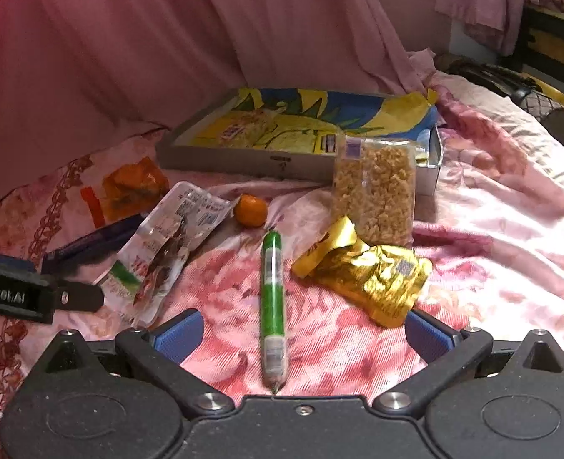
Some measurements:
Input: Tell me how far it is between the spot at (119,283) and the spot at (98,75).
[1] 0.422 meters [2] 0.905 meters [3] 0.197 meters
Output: 1
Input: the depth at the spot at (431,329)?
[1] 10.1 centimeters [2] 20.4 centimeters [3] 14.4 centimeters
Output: 1
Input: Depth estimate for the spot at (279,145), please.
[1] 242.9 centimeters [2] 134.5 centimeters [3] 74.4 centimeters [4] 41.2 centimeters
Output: 4
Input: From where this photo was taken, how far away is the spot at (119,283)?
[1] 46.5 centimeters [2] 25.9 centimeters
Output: 2
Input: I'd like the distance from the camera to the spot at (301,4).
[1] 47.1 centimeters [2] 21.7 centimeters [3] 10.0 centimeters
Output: 1
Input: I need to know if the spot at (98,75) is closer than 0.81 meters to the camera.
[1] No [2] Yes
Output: 2
